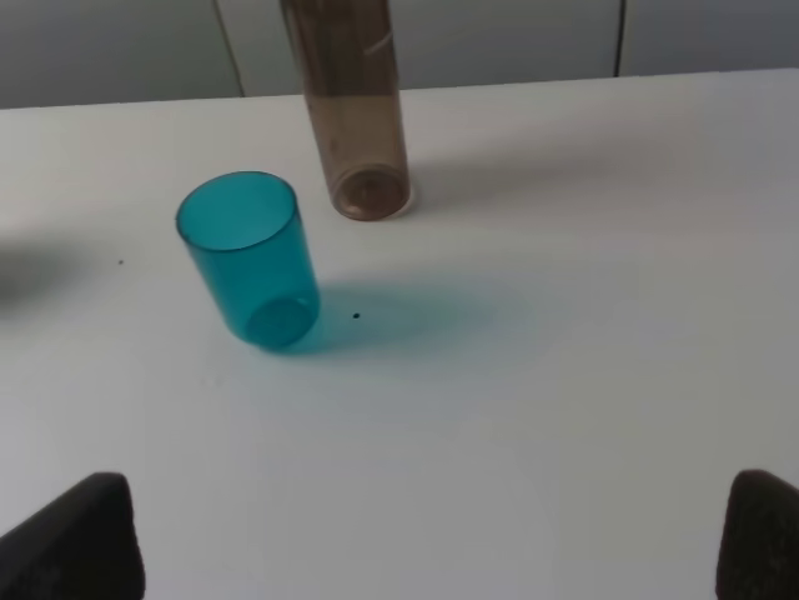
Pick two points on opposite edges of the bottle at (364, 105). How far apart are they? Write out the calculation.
Actual span ≈ 5.9 cm
Edges: (309, 112), (398, 101)
Apparent span = √((398 - 309)² + (112 - 101)²) = 90 px
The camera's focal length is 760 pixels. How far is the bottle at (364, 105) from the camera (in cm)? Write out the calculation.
Distance = focal length · actual span / apparent span = 760 · 5.9 / 90 = 49.8 cm
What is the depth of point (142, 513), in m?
0.405
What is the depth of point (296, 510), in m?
0.398
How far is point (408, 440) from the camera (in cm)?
42.1
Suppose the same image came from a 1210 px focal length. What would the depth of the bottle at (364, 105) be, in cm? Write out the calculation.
Distance = focal length · actual span / apparent span = 1210 · 5.9 / 90 = 79.3 cm
